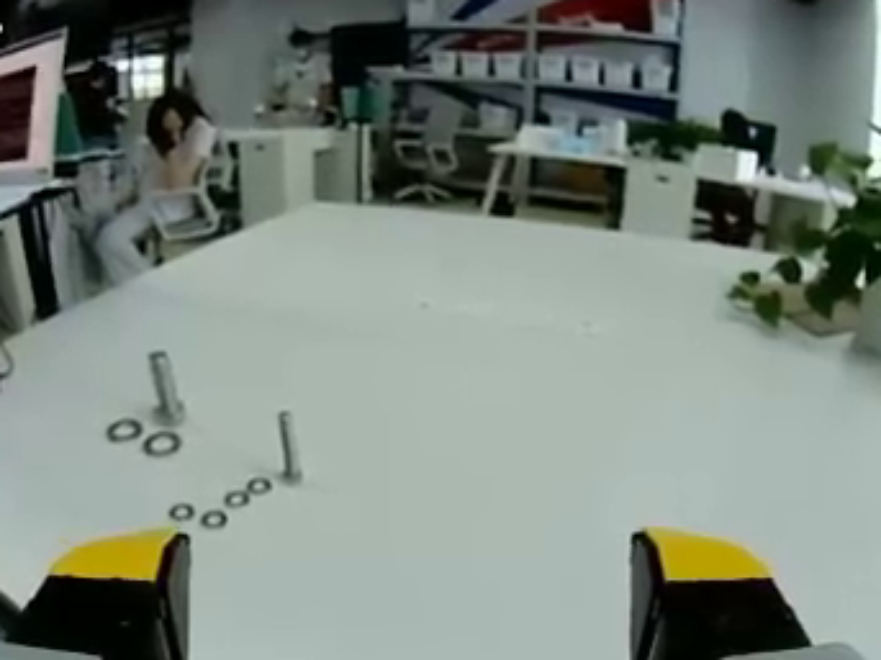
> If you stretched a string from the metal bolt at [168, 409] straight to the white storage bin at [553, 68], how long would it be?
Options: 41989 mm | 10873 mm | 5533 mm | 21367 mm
5533 mm
